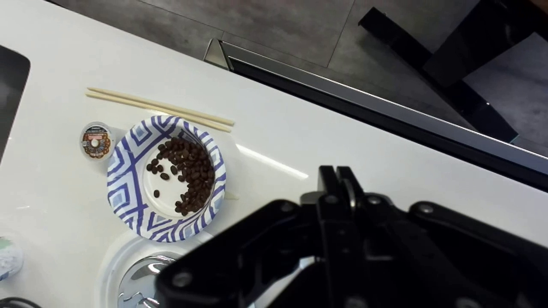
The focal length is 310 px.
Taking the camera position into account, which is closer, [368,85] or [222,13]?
[368,85]

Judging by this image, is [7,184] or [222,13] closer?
[7,184]

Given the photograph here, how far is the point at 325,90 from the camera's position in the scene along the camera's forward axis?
0.412 metres

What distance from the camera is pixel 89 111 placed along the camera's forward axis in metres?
0.437

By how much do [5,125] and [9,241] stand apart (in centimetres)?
17.9

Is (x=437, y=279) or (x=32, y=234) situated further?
(x=32, y=234)

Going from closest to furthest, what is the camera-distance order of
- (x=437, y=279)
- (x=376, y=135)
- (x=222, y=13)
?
(x=437, y=279) < (x=376, y=135) < (x=222, y=13)

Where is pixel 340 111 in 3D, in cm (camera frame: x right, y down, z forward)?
(8.4, -5.7, 41.3)

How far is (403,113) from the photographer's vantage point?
0.396m

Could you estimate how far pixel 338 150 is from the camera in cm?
36.6

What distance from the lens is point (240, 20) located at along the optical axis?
126.5 cm

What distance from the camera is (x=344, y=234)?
97mm

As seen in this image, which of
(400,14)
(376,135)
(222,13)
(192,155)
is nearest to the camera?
(376,135)

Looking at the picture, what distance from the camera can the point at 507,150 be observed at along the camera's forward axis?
0.372 metres

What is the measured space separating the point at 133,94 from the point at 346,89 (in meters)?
0.284

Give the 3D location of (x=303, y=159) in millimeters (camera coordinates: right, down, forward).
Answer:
(33, 5, 376)

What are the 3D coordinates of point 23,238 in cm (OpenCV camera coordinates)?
(-37.1, 12.2, 46.1)

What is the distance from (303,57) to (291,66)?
0.848m

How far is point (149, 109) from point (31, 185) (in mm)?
218

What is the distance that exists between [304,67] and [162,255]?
0.976 meters

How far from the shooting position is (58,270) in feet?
1.479

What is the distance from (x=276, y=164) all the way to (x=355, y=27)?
0.983 meters

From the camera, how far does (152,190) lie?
16.14 inches
